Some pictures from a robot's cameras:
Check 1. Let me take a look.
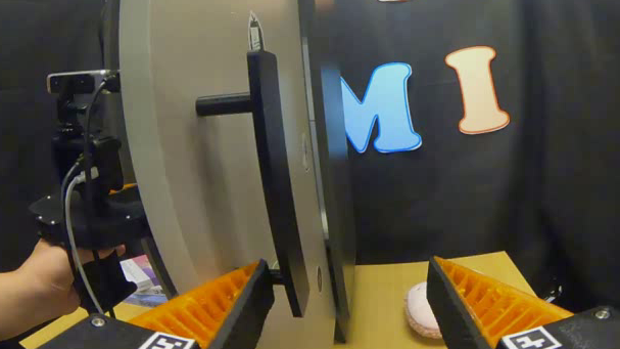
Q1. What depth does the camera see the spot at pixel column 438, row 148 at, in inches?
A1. 34

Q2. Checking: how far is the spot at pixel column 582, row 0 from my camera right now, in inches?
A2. 21

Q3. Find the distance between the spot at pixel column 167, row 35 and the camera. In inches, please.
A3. 4

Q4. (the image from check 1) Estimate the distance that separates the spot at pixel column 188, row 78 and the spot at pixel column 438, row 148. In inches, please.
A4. 33

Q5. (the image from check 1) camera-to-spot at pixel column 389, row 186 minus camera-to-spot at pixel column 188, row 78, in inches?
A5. 30

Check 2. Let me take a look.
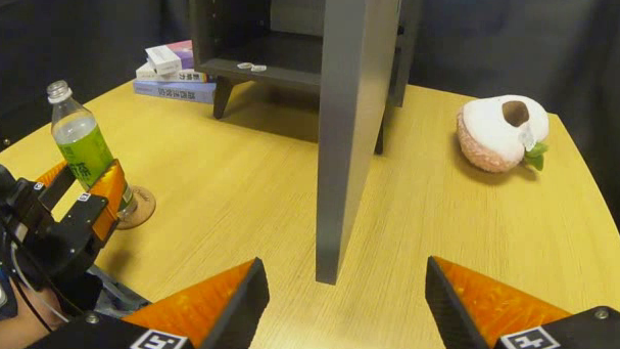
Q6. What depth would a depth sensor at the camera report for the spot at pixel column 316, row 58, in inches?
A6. 20

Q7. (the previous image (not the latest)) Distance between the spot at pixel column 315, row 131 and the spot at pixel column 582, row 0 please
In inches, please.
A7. 34

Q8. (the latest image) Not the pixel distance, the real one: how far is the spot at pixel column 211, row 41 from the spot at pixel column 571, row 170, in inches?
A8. 27

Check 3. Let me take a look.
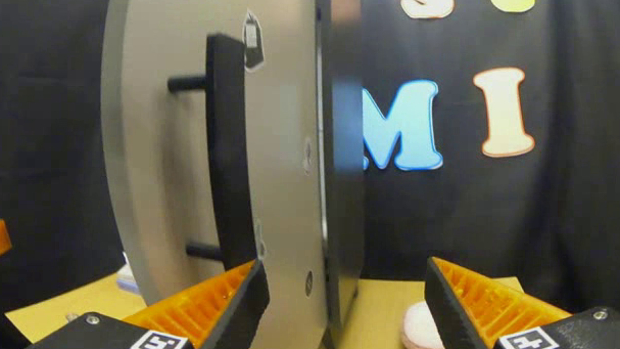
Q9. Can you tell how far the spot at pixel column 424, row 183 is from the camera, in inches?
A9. 33

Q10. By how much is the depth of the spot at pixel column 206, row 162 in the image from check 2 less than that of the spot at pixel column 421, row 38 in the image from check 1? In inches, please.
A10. 14

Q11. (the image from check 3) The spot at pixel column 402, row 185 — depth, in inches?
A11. 34

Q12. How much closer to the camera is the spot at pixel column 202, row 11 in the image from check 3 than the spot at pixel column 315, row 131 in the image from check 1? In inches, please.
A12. 11

